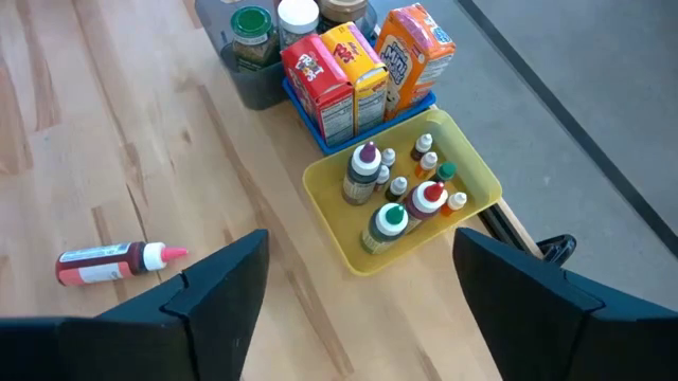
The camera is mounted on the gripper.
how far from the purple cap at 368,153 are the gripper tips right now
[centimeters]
21.9
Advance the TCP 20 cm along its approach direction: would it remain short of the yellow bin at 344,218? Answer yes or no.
yes
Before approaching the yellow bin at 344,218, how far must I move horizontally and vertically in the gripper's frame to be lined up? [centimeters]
left 0.1, down 12.0
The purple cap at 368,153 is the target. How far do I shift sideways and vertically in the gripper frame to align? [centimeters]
right 1.9, down 2.6
